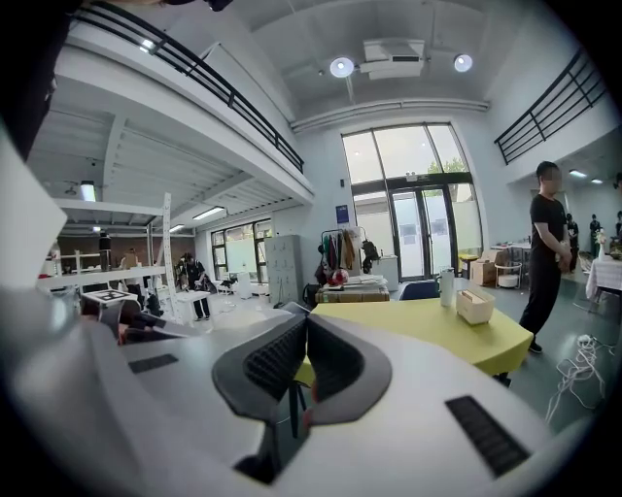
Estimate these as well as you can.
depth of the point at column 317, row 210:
3.9 m
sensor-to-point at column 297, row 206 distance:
4.1 m
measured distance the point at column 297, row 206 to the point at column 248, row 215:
1.8 m
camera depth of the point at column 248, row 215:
4.6 m
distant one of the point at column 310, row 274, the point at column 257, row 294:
the point at column 257, row 294
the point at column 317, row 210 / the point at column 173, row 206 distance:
3.9 m
